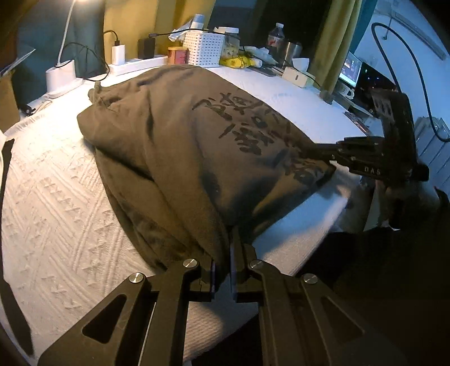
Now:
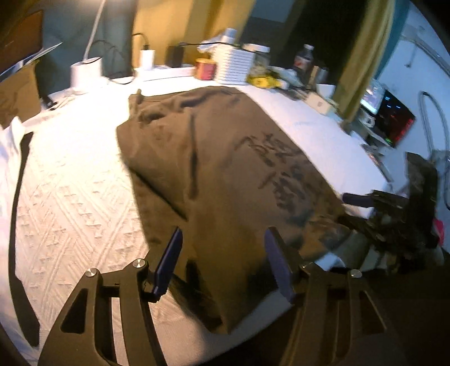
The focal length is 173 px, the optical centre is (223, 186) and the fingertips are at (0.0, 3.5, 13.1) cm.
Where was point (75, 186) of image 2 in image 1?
[54, 176]
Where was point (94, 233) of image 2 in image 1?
[73, 218]
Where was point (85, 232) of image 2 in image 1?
[64, 218]
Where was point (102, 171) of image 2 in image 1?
[79, 157]
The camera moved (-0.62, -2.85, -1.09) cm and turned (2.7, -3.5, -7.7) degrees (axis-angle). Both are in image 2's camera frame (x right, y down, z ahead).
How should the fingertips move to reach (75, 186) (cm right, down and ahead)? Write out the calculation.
Match in image 1: (54, 176)
Lens distortion: too large to triangulate
Depth by eye ≈ 14.1 cm
Right of the camera ≈ -16.7 cm
Down from the camera ≈ 0.0 cm
Offset = (right, down, depth) - fingertips = (-16.7, 0.0, 14.1) - (0.0, 3.5, 13.1) = (-16.7, -3.5, 1.0) cm
Is that point where the fingertips would close? no
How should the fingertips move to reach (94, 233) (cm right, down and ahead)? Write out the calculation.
Match in image 1: (73, 218)
Lens distortion: too large to triangulate
Depth by eye ≈ 12.2 cm
Right of the camera ≈ -11.9 cm
Down from the camera ≈ 4.4 cm
Offset = (right, down, depth) - fingertips = (-11.9, 4.4, 12.2) - (0.0, 3.5, 13.1) = (-11.9, 0.9, -0.9) cm
Is that point where the fingertips would close? no
